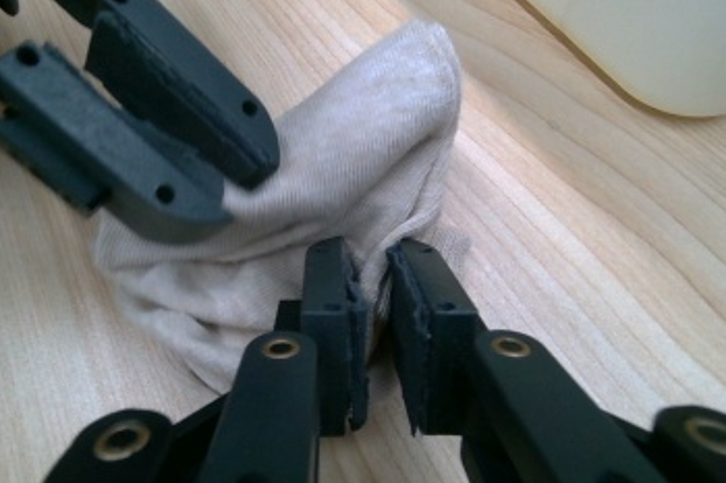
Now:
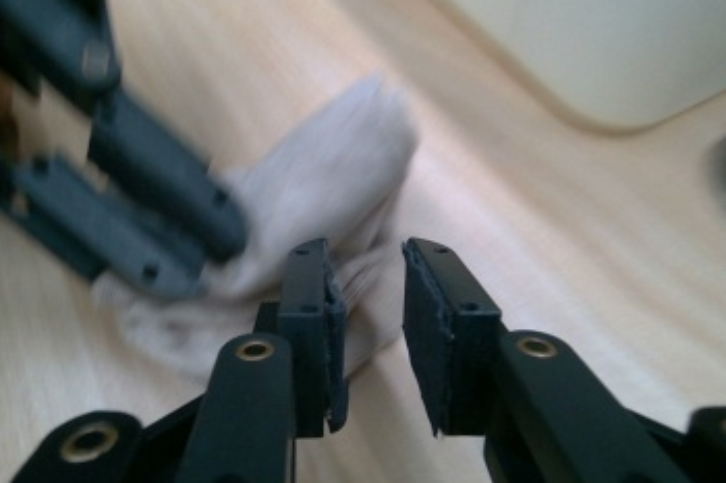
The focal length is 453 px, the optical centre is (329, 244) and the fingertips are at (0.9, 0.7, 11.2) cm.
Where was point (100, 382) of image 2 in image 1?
[92, 363]
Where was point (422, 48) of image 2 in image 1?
[467, 16]
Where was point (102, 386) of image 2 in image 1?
[94, 368]
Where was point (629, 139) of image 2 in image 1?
[697, 128]
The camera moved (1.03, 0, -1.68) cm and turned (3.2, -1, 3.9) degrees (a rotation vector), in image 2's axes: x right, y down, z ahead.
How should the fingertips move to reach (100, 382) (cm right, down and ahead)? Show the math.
Same point in image 1: (92, 363)
Lens distortion: small
With the camera's turn undone = (92, 363) rotated by (-3.2, 1, -3.9) degrees = (108, 405)
Disparity in y = 405 − 382 = 23 px
Pixels from centre = 405 − 244 = 161 px
Depth = (focal length × move down − pixels from centre × move ahead) ÷ disparity = (453 × 0 − 161 × (-1.68)) ÷ 23 = (0 − (-270.48)) ÷ 23 = 270.48 ÷ 23 = 11.8 cm
Right of the camera = (x − centre x) × depth ÷ focal length = (100 − 329) × 11.8 ÷ 453 = -6.0 cm
Down from the camera = (y − centre y) × depth ÷ focal length = (382 − 244) × 11.8 ÷ 453 = 3.6 cm
From the fingertips = (right, down, depth) − fingertips = (-6.0, 3.6, 11.8) − (0.9, 0.7, 11.2) = (-6.9, 2.9, 0.6) cm
Between the fingers? no
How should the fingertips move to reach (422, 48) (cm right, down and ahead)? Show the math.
Same point in image 1: (467, 16)
Lens distortion: small
With the camera's turn undone = (467, 16) rotated by (-3.2, 1, -3.9) degrees = (457, 37)
Disparity in x = 457 − 422 = 35 px
Pixels from centre = 457 − 329 = 128 px
Depth = (focal length × move right − pixels from centre × move ahead) ÷ disparity = (453 × 1.03 − 128 × (-1.68)) ÷ 35 = (466.59 − (-215.04)) ÷ 35 = 681.63 ÷ 35 = 19.5 cm
Right of the camera = (x − centre x) × depth ÷ focal length = (422 − 329) × 19.5 ÷ 453 = 4.0 cm
Down from the camera = (y − centre y) × depth ÷ focal length = (48 − 244) × 19.5 ÷ 453 = -8.4 cm
From the fingertips = (right, down, depth) − fingertips = (4.0, -8.4, 19.5) − (0.9, 0.7, 11.2) = (3.1, -9.1, 8.3) cm
Between the fingers? no
